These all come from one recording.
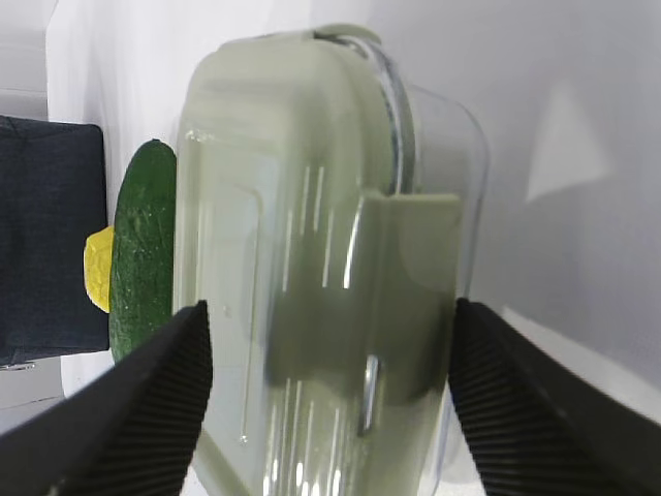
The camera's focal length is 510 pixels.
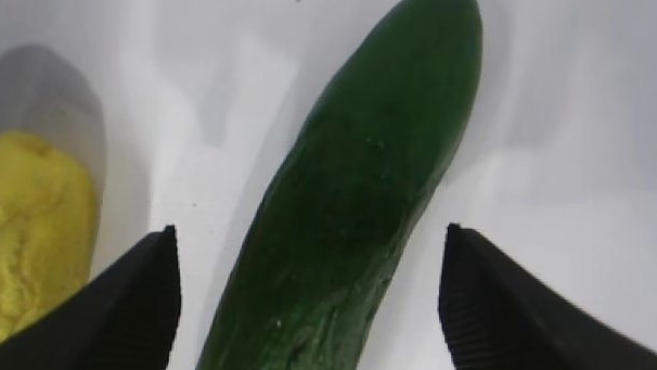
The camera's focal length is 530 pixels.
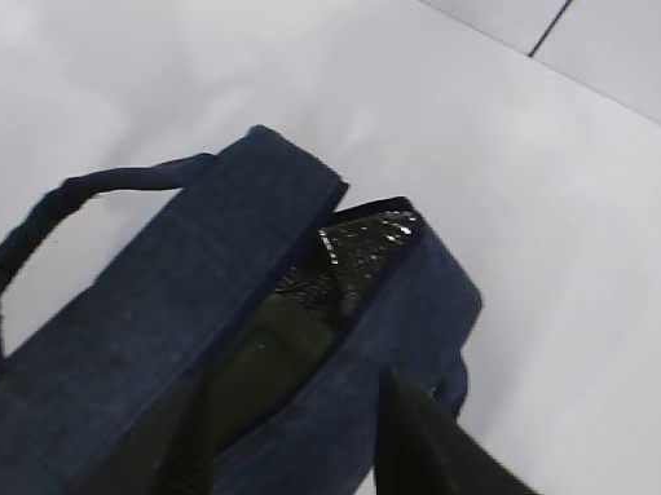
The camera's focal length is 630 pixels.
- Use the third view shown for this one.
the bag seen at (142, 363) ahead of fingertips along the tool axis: 10.4 centimetres
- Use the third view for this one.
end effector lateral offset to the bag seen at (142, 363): left by 5.4 centimetres
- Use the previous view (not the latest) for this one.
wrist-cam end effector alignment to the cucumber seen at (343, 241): right by 0.8 centimetres, then up by 0.7 centimetres
